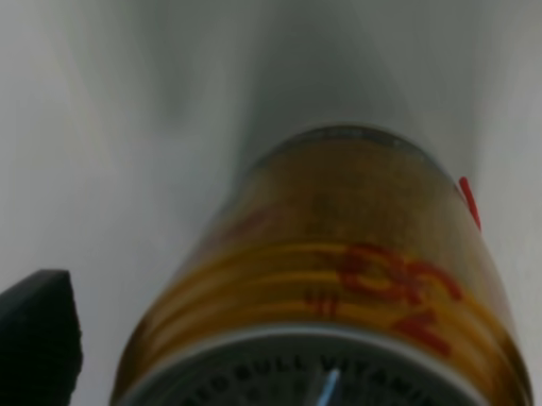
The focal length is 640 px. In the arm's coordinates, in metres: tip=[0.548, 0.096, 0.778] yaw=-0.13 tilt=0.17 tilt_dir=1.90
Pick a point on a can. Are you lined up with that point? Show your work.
Can: at (346, 258)
Where the gripper would land: (364, 232)
Offset right in the image ≈ 0.000 m
Offset up in the image ≈ 0.026 m (measured in the arm's xy plane; from this camera angle, the point appears below the landing spot)
Image right, in the arm's axes = (cos(yaw), sin(yaw)) = (cos(-0.13), sin(-0.13)) = (0.992, -0.130)
Image up, in the arm's axes = (-sin(yaw), cos(yaw)) = (0.130, 0.992)
Move = offset right · image right + offset up · image up = 0.000 · (0.992, -0.130) + 0.026 · (0.130, 0.992) = (0.003, 0.026) m
New position = tip + move = (0.548, 0.096) + (0.003, 0.026) = (0.551, 0.122) m
Length of the move = √(0.003² + 0.026²) = 0.026 m
Lined up (within 0.02 m)? 0.026 ≥ 0.02, so no
